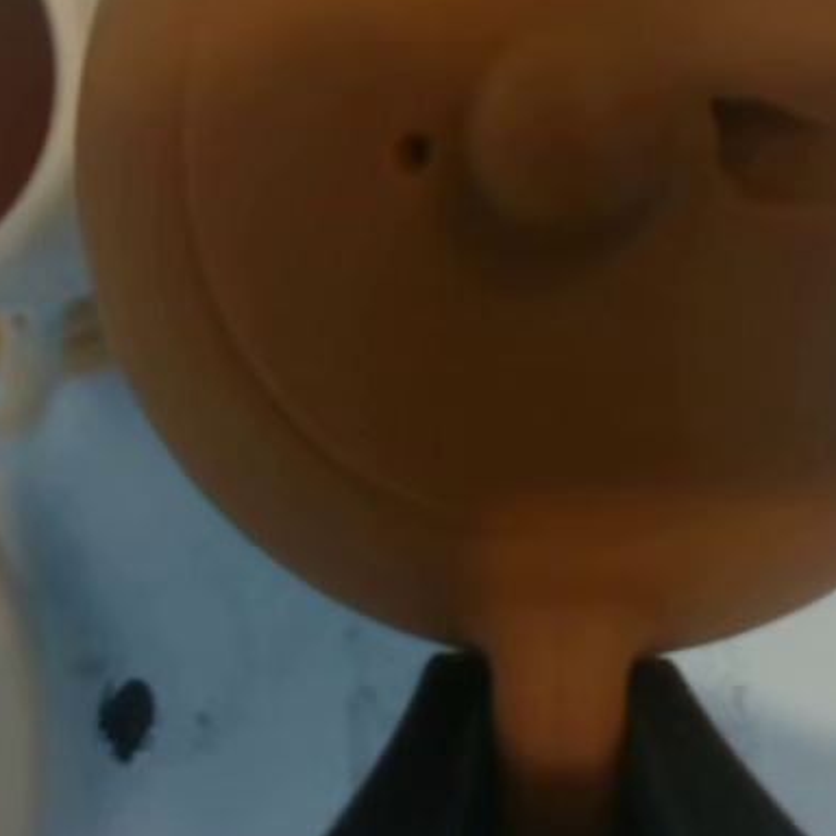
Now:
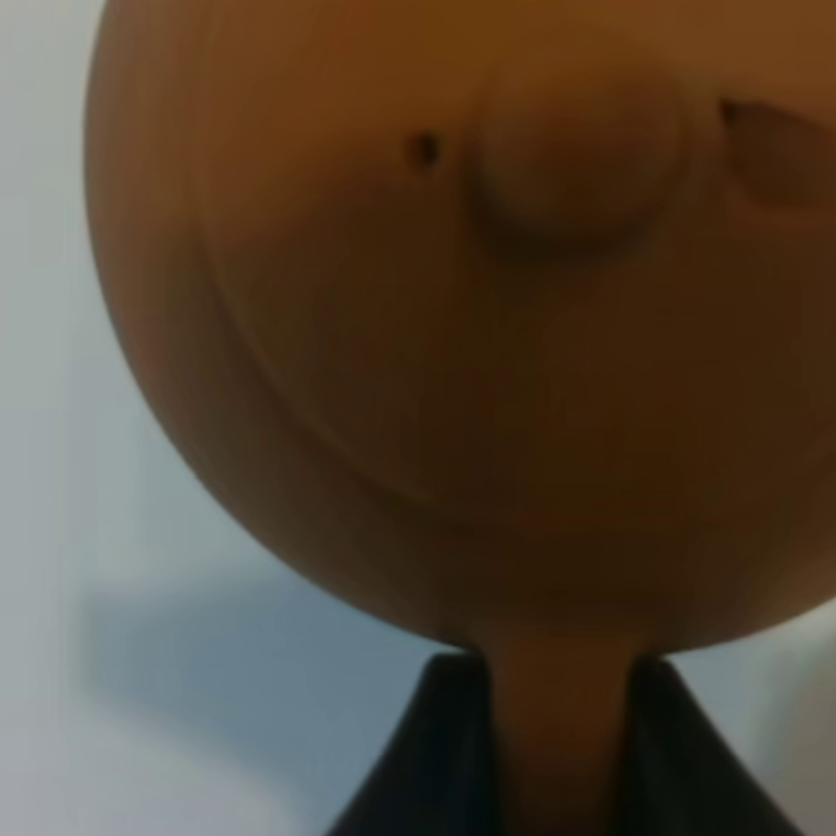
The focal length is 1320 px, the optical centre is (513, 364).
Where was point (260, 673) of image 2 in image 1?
out of view
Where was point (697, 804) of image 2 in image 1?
on the gripper
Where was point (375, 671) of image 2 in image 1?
out of view
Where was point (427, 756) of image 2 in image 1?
on the gripper
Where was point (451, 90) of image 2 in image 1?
moved
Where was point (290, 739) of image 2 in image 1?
out of view
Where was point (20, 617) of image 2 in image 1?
out of view
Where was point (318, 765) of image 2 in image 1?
out of view
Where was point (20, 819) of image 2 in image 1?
out of view
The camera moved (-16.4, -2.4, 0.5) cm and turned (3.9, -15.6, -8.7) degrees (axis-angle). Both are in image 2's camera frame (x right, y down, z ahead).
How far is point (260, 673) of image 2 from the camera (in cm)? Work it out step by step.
In image 1: out of view, so can't triangulate
Estimated depth ≈ 30.9 cm
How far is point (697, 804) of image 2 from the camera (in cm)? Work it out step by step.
In image 1: it moves with the camera, so can't triangulate
Estimated depth ≈ 7.9 cm
